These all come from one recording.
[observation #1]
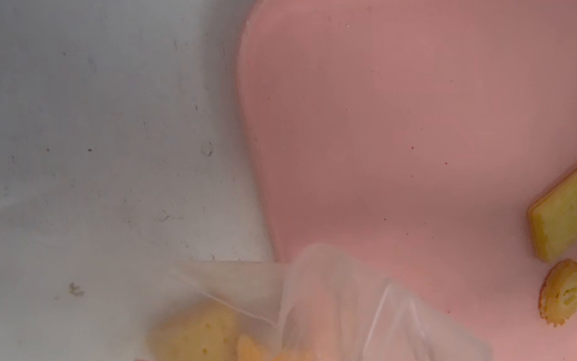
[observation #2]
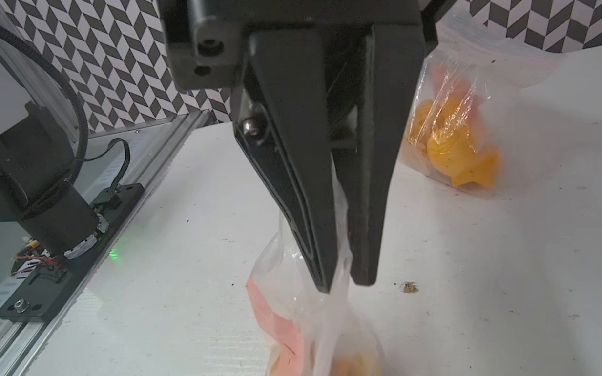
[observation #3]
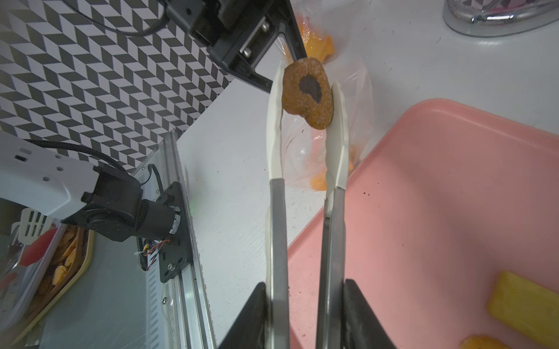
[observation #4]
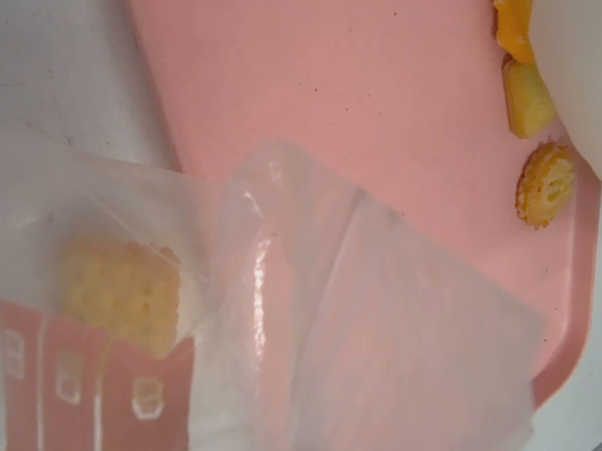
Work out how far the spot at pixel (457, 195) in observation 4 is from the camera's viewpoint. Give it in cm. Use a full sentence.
The distance from the camera to the spot at pixel (457, 195) in observation 4 is 22.8cm.
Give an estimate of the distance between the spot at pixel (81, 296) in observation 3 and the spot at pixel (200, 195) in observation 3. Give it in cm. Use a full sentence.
The vector from the spot at pixel (81, 296) in observation 3 to the spot at pixel (200, 195) in observation 3 has a length of 36.7cm.
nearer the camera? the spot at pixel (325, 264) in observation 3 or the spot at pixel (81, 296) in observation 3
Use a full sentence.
Between the spot at pixel (81, 296) in observation 3 and the spot at pixel (325, 264) in observation 3, the nearer to the camera turns out to be the spot at pixel (325, 264) in observation 3.
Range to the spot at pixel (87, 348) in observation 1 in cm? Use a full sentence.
From the lens, the spot at pixel (87, 348) in observation 1 is about 15.9cm away.
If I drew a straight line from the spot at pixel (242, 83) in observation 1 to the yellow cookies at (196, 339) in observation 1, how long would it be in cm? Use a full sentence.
The distance separating the spot at pixel (242, 83) in observation 1 and the yellow cookies at (196, 339) in observation 1 is roughly 9.4cm.
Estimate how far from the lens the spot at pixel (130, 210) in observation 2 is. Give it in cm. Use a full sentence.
The z-distance from the camera to the spot at pixel (130, 210) in observation 2 is 42.2cm.
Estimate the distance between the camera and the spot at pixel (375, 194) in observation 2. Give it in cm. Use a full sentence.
The spot at pixel (375, 194) in observation 2 lies at roughly 11.5cm from the camera.
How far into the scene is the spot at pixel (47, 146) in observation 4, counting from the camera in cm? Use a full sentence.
Looking through the camera, the spot at pixel (47, 146) in observation 4 is about 12.9cm away.
